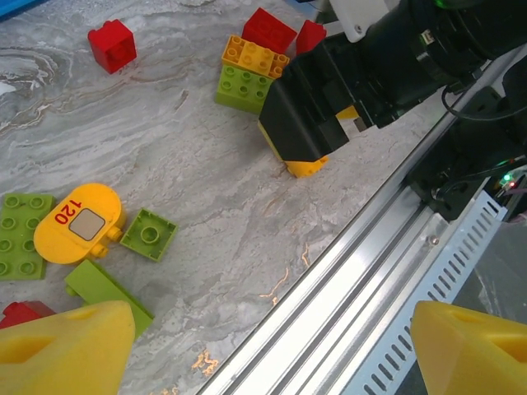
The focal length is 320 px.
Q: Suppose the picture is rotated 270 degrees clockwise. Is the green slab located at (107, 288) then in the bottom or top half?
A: bottom
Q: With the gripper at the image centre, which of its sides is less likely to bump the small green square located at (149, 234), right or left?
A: right
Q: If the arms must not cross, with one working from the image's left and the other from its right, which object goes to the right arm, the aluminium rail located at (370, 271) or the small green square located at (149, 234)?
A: the aluminium rail
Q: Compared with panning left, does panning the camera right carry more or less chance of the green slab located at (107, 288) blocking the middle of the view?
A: less
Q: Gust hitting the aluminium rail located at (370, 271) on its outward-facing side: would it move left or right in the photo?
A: left
